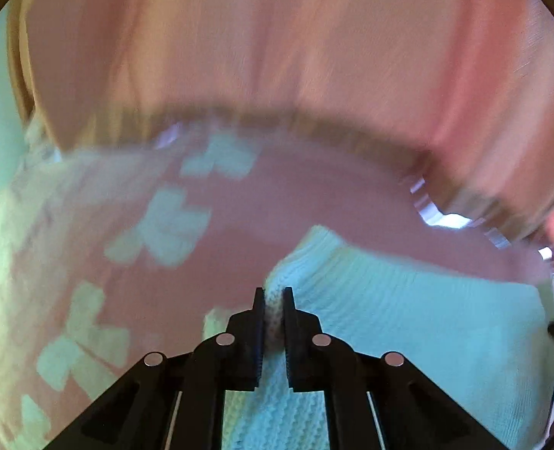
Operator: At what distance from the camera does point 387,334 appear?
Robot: Maybe 165 millimeters.
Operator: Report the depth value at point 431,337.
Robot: 167 millimeters or so.
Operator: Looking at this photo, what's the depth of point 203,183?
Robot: Looks like 277 millimeters.
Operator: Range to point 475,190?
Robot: 266 millimeters from the camera.
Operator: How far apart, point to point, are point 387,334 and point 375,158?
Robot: Roughly 260 millimeters.
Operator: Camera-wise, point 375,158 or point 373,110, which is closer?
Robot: Point 373,110 is nearer the lens.
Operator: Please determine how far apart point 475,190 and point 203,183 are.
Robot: It comes to 393 millimeters.
